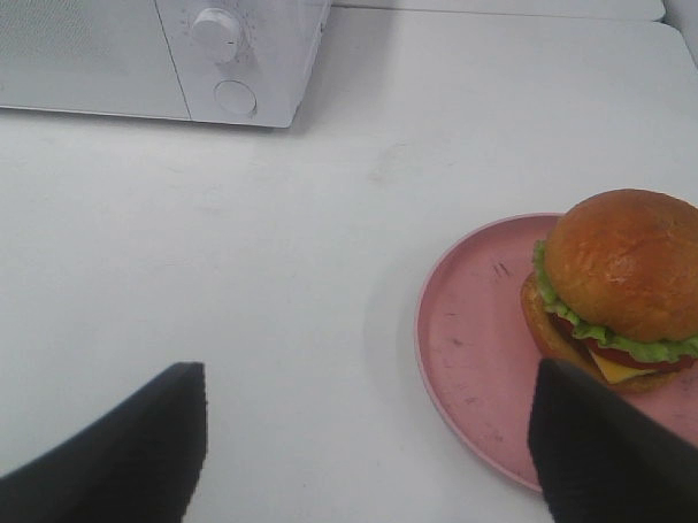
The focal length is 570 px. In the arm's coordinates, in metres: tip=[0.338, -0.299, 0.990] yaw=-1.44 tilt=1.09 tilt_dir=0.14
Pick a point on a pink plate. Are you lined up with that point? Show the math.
Pink plate: at (476, 351)
Where the gripper would land, going straight down: below the image
Gap right in the image ≈ 0.074 m
Gap up in the image ≈ 0.146 m
Image right, in the arm's axes = (cos(yaw), sin(yaw)) = (cos(-1.44), sin(-1.44)) = (0.130, -0.991)
Image up, in the arm's axes = (-sin(yaw), cos(yaw)) = (0.991, 0.130)
Move = gap right × image right + gap up × image up = 0.074 × (0.130, -0.991) + 0.146 × (0.991, 0.130) = (0.154, -0.054) m
New position = tip + move = (0.338, -0.299) + (0.154, -0.054) = (0.492, -0.353) m
Length of the move = √(0.154² + (-0.054)²) = 0.163 m
Lined up (within 0.02 m)? 0.163 ≥ 0.02, so no
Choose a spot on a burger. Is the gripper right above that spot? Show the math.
Burger: at (627, 290)
Where the gripper would land, going straight down: below the image
Gap right in the image ≈ 0.131 m
Gap up in the image ≈ 0.121 m
Image right, in the arm's axes = (cos(yaw), sin(yaw)) = (cos(-1.44), sin(-1.44)) = (0.130, -0.991)
Image up, in the arm's axes = (-sin(yaw), cos(yaw)) = (0.991, 0.130)
Move = gap right × image right + gap up × image up = 0.131 × (0.130, -0.991) + 0.121 × (0.991, 0.130) = (0.137, -0.114) m
New position = tip + move = (0.338, -0.299) + (0.137, -0.114) = (0.475, -0.413) m
Length of the move = √(0.137² + (-0.114)²) = 0.178 m
Lined up (within 0.02 m)? 0.178 ≥ 0.02, so no
